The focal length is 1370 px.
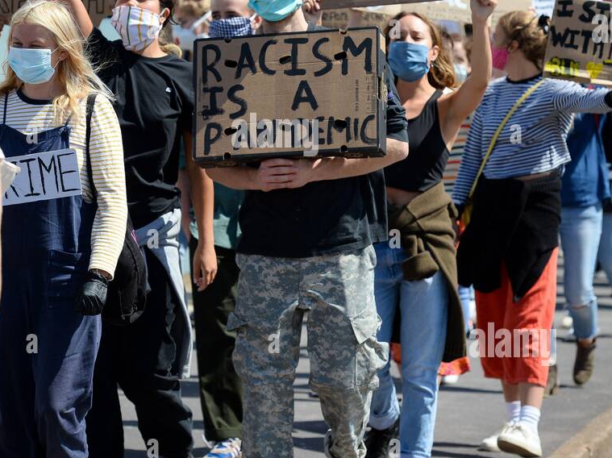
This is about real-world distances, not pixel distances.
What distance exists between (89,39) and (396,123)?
4.42 ft

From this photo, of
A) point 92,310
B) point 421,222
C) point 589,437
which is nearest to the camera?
point 92,310

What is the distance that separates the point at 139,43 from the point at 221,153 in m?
0.84

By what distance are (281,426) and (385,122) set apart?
117 centimetres

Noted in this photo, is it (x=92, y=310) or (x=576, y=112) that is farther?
(x=576, y=112)

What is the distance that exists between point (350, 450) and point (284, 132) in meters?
1.25

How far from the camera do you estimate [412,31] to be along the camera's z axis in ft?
19.7

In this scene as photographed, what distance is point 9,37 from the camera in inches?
193

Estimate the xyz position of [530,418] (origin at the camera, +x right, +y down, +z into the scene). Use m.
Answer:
(1.10, 0.93, 6.80)

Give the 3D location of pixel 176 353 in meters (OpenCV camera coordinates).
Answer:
(-0.52, 0.50, 5.54)

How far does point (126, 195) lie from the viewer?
17.3ft

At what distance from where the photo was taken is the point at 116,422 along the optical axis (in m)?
5.32

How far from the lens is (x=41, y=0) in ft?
16.2

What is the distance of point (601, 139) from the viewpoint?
8.76m

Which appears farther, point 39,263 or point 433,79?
point 433,79

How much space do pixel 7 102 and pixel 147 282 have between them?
2.91 feet

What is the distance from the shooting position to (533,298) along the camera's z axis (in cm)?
691

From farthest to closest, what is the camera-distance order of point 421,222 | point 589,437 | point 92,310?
point 589,437 → point 421,222 → point 92,310

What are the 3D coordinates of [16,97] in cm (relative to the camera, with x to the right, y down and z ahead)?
(-105, -48, 492)

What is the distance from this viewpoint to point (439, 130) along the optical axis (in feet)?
19.7

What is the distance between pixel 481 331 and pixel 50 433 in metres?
2.90

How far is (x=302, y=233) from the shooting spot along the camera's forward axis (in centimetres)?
498

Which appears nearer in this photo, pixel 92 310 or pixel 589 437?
pixel 92 310
